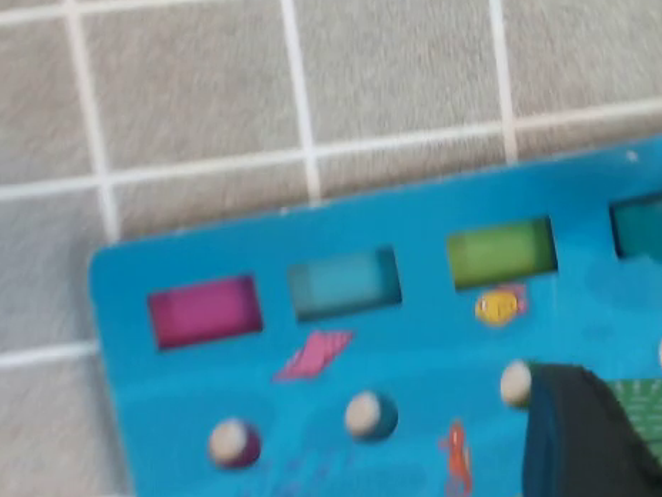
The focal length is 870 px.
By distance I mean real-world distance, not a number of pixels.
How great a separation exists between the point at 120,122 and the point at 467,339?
0.311ft

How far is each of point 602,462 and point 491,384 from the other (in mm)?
120

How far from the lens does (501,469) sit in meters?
0.206

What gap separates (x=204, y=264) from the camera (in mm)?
200

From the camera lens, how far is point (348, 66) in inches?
7.96

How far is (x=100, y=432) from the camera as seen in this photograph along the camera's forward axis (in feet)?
0.682

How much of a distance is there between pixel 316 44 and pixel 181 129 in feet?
0.120

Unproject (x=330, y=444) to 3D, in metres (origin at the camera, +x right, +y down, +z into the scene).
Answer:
(0.000, 0.046, 0.204)

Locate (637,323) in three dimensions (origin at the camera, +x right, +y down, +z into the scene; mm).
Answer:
(72, 18, 204)

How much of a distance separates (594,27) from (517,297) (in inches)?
2.59

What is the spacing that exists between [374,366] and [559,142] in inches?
2.71

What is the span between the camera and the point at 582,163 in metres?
0.200

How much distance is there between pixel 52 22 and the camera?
0.654ft

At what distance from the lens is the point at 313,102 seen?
0.203 metres

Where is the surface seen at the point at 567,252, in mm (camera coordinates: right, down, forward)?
(55, 1, 202)

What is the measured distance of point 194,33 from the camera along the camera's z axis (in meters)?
0.200

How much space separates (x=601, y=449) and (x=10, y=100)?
160 millimetres

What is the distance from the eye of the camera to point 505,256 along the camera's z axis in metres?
0.202
